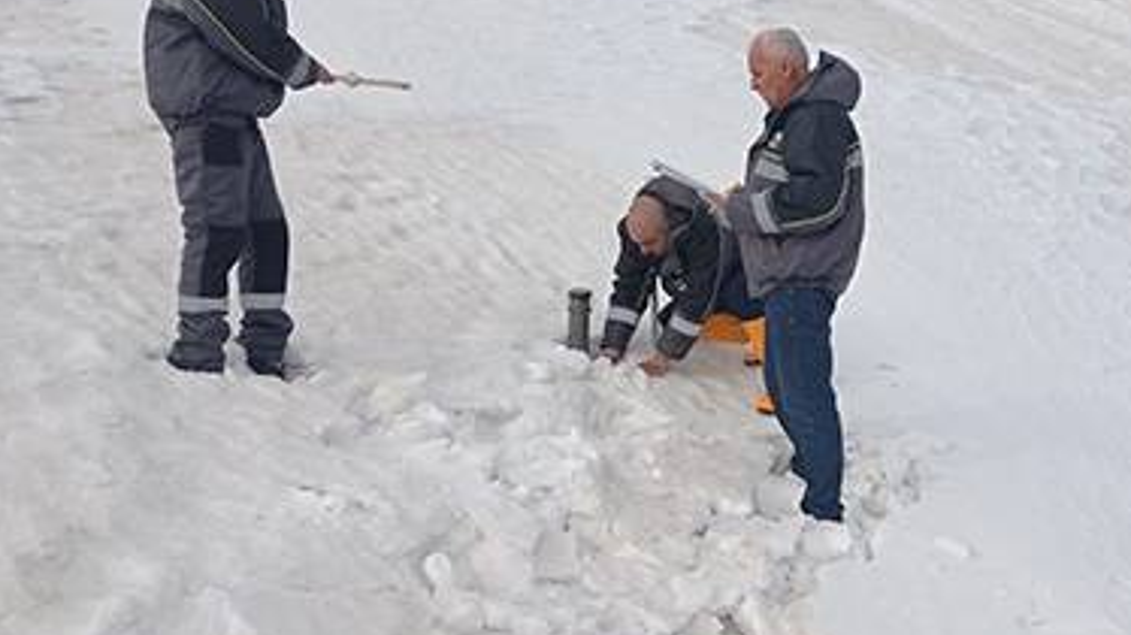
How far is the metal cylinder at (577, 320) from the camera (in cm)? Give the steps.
Endpoints: (578, 287), (577, 351)
Real span ≈ 36.4 cm
Apparent span = √((578 - 577)² + (351 - 287)²) = 64 px
Focal length ≈ 1250 px
Distance = focal length × real span / apparent span = 1250 × 36.4 / 64 = 710.9 cm
